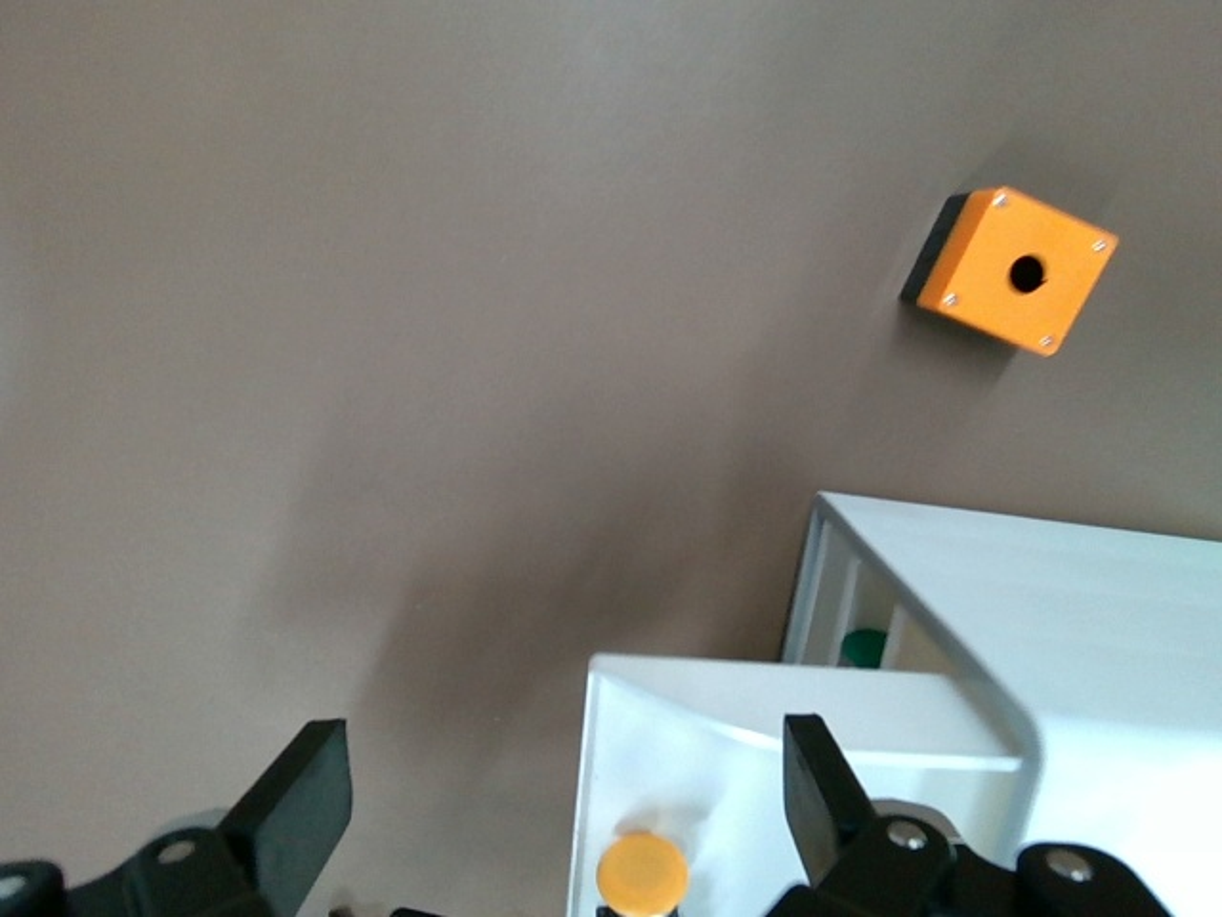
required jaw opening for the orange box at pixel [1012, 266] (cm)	9.5
